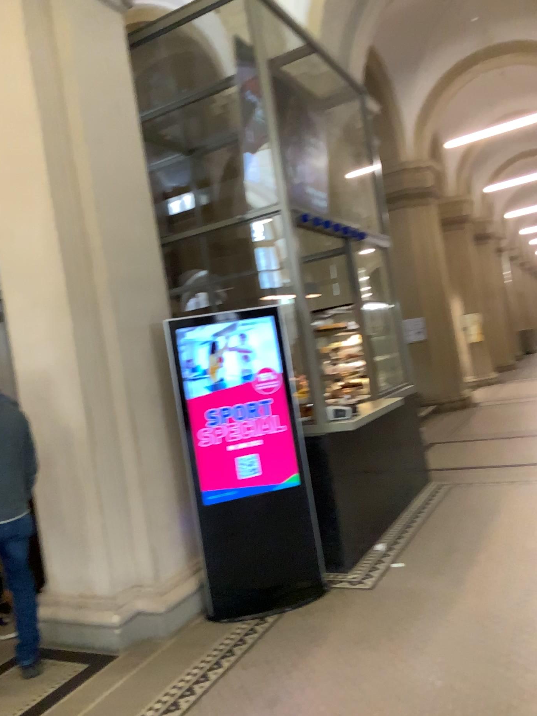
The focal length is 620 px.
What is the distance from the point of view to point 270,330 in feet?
13.0

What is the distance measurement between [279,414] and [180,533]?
0.96 metres

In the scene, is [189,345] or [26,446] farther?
[189,345]

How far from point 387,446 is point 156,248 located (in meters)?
2.33

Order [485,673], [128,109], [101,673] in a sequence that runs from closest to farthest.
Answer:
[485,673] → [101,673] → [128,109]

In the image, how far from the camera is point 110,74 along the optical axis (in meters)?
3.90

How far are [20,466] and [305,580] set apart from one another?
6.15ft

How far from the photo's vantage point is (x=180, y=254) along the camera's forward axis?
4.88 m

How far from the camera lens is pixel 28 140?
3613 millimetres

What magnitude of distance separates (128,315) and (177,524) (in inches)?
52.3

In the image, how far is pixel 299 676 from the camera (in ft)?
9.44

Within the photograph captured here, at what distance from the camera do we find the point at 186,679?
302cm

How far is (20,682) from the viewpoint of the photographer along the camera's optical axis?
127 inches

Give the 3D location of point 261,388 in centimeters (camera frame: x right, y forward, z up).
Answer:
(-4, 390, -19)

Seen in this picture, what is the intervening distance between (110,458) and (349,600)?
5.36 ft

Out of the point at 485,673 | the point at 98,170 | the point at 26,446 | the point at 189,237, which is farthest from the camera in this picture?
the point at 189,237

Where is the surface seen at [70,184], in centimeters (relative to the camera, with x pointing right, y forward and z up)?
(-119, 366, 103)

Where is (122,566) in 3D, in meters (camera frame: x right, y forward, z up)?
(-0.86, 3.65, -1.23)

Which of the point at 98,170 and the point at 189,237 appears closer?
the point at 98,170

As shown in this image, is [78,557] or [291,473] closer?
[78,557]

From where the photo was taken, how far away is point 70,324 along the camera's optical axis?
360cm

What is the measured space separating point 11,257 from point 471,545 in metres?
3.51

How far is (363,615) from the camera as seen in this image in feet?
11.1
